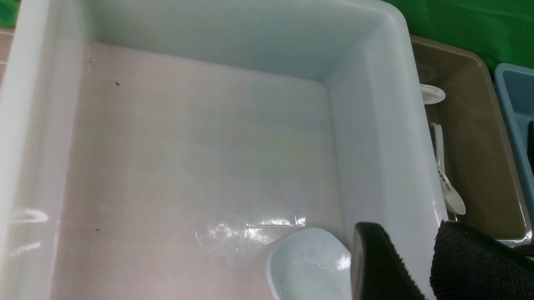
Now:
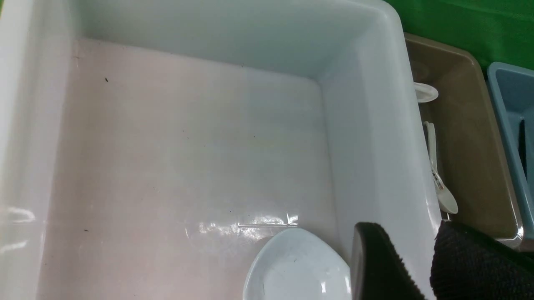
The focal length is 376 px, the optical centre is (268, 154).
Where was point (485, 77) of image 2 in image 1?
[492, 78]
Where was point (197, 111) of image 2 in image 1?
[206, 114]
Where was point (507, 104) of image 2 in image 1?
[514, 105]
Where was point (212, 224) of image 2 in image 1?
[221, 224]
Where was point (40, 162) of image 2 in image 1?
[54, 164]
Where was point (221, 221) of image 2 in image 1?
[229, 221]
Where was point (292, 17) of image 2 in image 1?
[298, 20]
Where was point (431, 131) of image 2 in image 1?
[438, 133]
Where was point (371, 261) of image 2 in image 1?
on the gripper
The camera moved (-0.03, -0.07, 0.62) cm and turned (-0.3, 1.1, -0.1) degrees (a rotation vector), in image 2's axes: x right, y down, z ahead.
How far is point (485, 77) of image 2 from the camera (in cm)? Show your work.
Same point in image 1: (492, 78)
Lens distortion: small
Corrected for the turn = (492, 78) rotated by (0.3, -1.1, 0.1) degrees = (483, 77)
Shift in x = 483 − 485 = -2 px, too small to triangulate
Depth ≈ 61.8 cm
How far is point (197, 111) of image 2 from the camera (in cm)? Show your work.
Same point in image 1: (206, 114)
Lens distortion: small
Corrected for the turn = (206, 114) rotated by (0.3, -1.1, 0.1) degrees = (199, 112)
Shift in x = 199 − 197 = 2 px, too small to triangulate
Depth ≈ 46.9 cm
